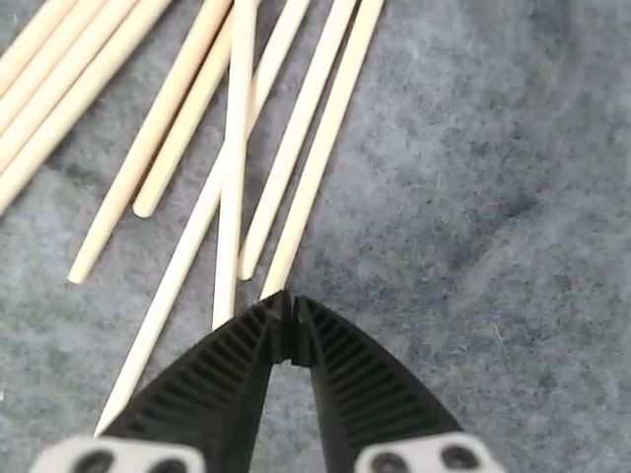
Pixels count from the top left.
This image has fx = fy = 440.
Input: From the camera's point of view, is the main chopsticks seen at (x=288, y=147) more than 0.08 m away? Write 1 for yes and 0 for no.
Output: 1
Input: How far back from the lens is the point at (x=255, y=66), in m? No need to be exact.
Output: 0.13 m
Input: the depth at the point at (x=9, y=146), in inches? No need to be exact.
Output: 5 in
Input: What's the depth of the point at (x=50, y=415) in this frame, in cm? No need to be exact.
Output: 14 cm
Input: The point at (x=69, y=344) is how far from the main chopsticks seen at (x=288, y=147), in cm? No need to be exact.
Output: 9 cm
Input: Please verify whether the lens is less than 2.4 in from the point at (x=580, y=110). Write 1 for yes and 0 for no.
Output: 0
